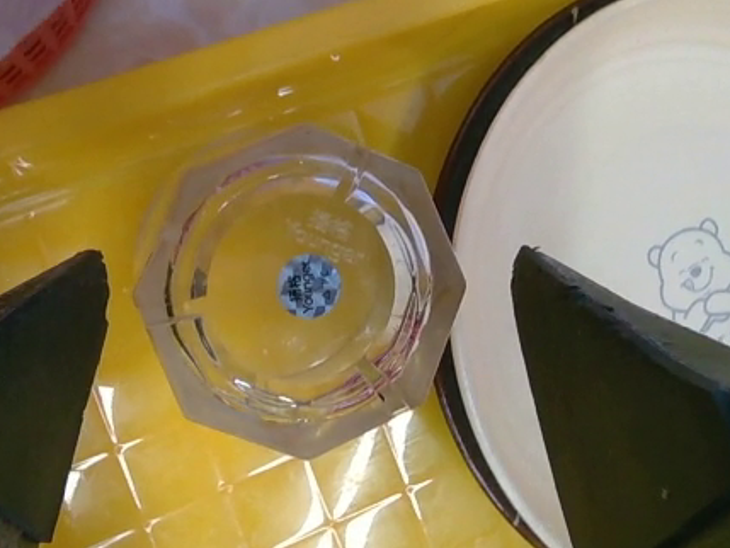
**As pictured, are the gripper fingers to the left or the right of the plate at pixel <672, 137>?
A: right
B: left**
B: left

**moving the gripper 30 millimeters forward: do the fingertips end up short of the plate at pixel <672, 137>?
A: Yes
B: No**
A: Yes

